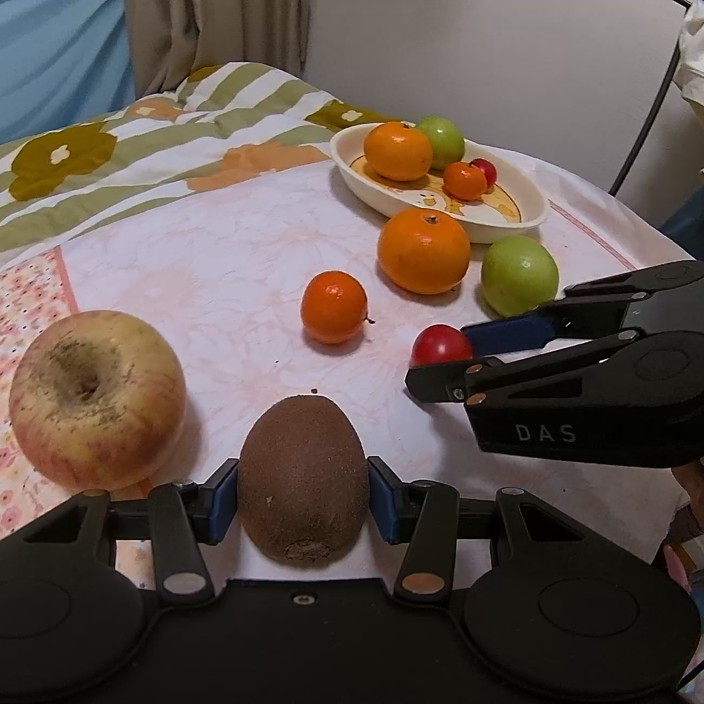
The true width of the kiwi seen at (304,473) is 44 mm.
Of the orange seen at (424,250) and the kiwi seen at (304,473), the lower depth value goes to the kiwi.
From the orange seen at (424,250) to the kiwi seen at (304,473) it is 152 mm.
